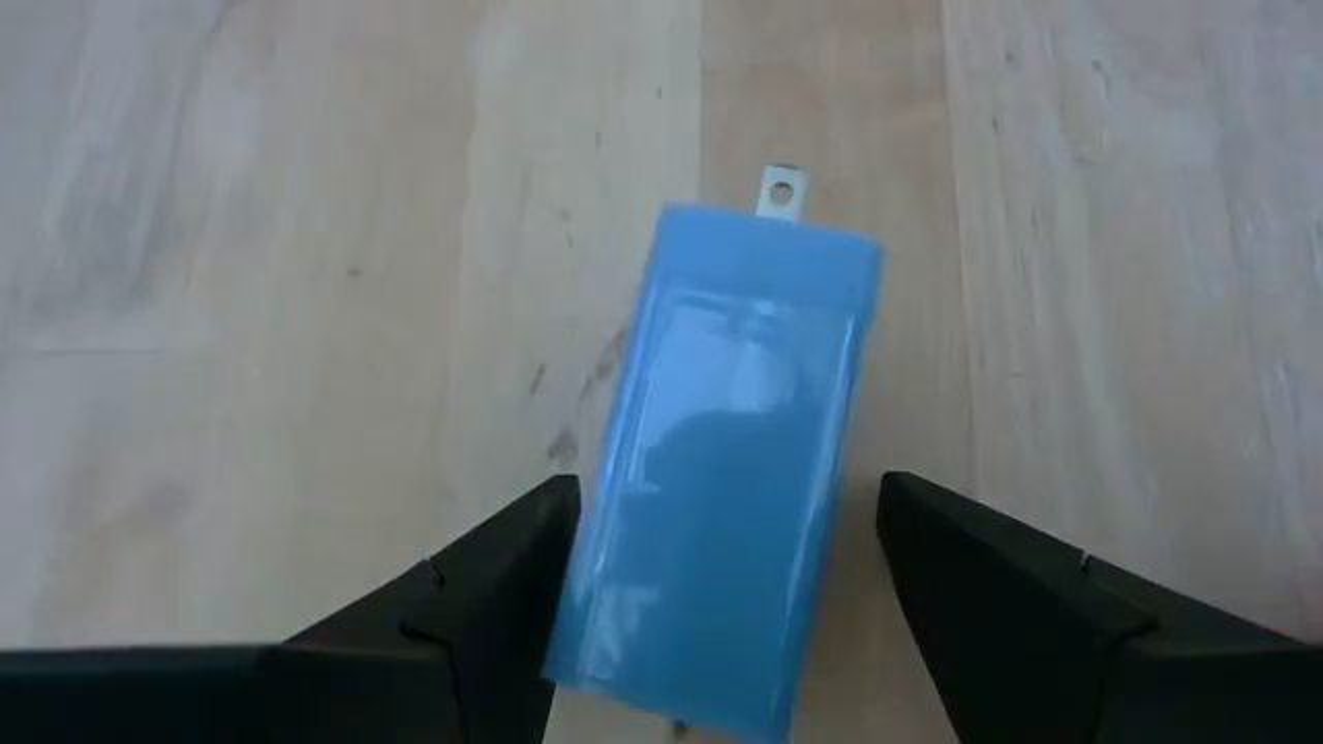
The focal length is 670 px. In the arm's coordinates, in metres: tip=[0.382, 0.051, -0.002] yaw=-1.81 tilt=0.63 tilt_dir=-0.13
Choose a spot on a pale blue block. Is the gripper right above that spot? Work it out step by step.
Pale blue block: at (712, 466)
Spot straight below the gripper: (729, 495)
Error right in the picture ≈ -0.002 m
Error up in the picture ≈ 0.000 m
Picture right, in the arm's axes = (cos(yaw), sin(yaw)) = (cos(-1.81), sin(-1.81)) = (-0.237, -0.972)
Picture up, in the arm's axes = (-sin(yaw), cos(yaw)) = (0.972, -0.237)
Move = error right × picture right + error up × picture up = -0.002 × (-0.237, -0.972) + 0.000 × (0.972, -0.237) = (0.000, 0.002) m
New position = tip + move = (0.382, 0.051) + (0.000, 0.002) = (0.382, 0.053) m
Distance to move = √(0.000² + 0.002²) = 0.002 m
Lined up (within 0.02 m)? 0.002 < 0.02, so yes
